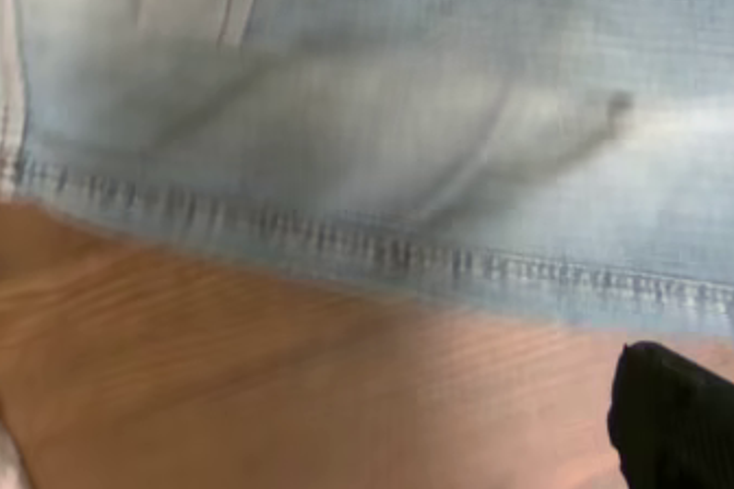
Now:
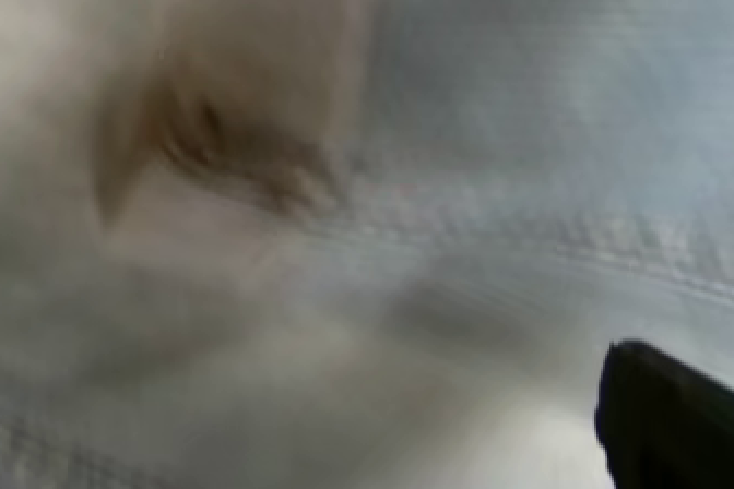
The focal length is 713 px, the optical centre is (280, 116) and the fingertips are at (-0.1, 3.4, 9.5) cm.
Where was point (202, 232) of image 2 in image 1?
[192, 10]
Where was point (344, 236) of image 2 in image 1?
out of view
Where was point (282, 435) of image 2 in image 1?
[294, 145]
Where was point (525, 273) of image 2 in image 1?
out of view
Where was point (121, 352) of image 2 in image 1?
[181, 115]
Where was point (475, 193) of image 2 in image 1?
out of view
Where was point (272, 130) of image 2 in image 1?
out of view
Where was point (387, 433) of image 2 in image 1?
[358, 124]
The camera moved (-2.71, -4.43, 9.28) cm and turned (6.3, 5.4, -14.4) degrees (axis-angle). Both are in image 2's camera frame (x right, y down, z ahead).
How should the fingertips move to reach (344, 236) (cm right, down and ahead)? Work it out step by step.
Same point in image 1: out of view, so can't triangulate
Depth ≈ 16.9 cm
Right of the camera = (x − centre x) × depth ÷ focal length = (344 − 280) × 16.9 ÷ 713 = 1.5 cm
Down from the camera = (y − centre y) × depth ÷ focal length = (236 − 116) × 16.9 ÷ 713 = 2.8 cm
From the fingertips = (right, down, depth) − fingertips = (1.5, 2.8, 16.9) − (-0.1, 3.4, 9.5) = (1.6, -0.6, 7.4) cm
If I closed now, would that point be between the fingertips? no
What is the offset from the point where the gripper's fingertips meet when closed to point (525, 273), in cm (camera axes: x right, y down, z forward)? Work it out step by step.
Same point in image 1: out of view, so can't triangulate
Depth ≈ 16.7 cm
Right of the camera = (x − centre x) × depth ÷ focal length = (525 − 280) × 16.7 ÷ 713 = 5.7 cm
Down from the camera = (y − centre y) × depth ÷ focal length = (273 − 116) × 16.7 ÷ 713 = 3.7 cm
From the fingertips = (right, down, depth) − fingertips = (5.7, 3.7, 16.7) − (-0.1, 3.4, 9.5) = (5.8, 0.3, 7.2) cm
If I closed now, would that point be between the fingertips? no
